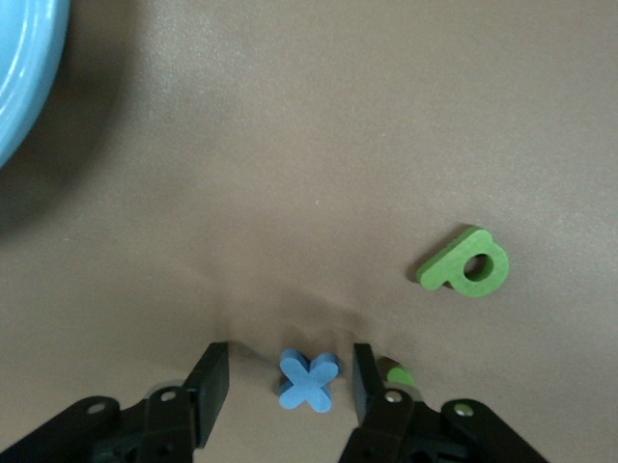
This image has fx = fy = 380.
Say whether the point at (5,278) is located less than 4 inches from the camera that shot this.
No

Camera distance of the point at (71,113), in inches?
5.4 inches

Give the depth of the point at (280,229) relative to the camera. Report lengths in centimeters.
14.7 centimeters

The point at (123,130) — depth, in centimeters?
13.8 centimeters

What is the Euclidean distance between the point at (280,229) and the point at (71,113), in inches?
3.4 inches

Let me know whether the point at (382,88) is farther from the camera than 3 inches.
Yes

